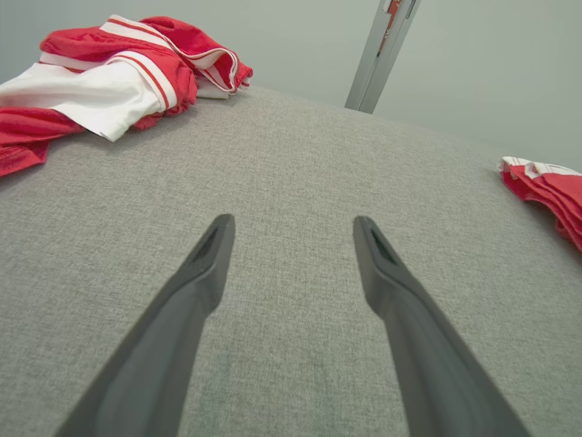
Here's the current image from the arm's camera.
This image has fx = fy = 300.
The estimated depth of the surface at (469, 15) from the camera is 585 millimetres.
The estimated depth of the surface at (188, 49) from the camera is 308 millimetres.
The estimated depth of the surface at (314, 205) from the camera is 237 millimetres.
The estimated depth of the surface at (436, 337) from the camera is 65 millimetres.
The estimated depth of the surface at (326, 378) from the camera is 155 millimetres.
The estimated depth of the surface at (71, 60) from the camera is 249 millimetres.
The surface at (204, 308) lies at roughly 81 millimetres from the camera.
